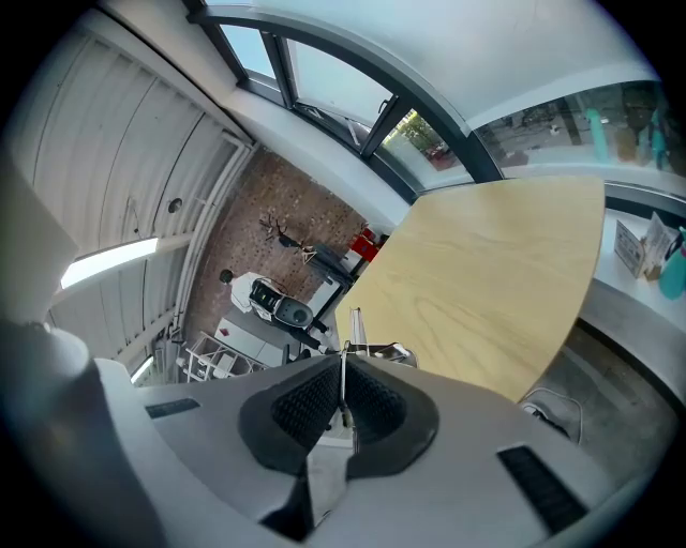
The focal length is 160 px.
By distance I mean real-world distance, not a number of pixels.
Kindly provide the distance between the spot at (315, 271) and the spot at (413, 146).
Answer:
Looks like 2.09 meters.
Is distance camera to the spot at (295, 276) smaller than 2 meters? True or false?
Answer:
false
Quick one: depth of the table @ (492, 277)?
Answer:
It's about 0.21 meters away.
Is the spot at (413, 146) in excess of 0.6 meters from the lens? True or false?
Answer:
true
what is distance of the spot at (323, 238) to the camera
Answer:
The camera is 2.65 meters from the spot at (323, 238).
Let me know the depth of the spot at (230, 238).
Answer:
About 2.42 meters from the camera.
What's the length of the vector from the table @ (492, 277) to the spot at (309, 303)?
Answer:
About 2.91 meters, straight-line.
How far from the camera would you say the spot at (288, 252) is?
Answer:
Roughly 2.64 meters from the viewpoint.
